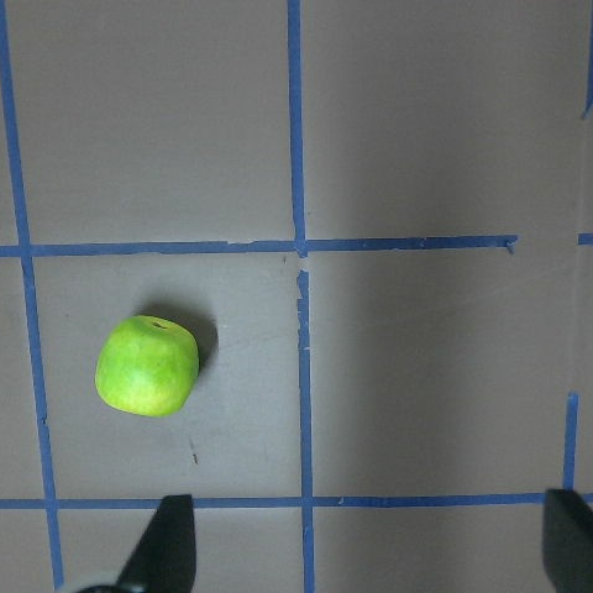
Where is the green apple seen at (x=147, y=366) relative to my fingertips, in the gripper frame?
14.7 cm to the left, then 2.6 cm down, then 27.7 cm forward

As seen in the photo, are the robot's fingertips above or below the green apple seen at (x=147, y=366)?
below

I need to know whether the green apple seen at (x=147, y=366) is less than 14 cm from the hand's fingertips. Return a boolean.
false

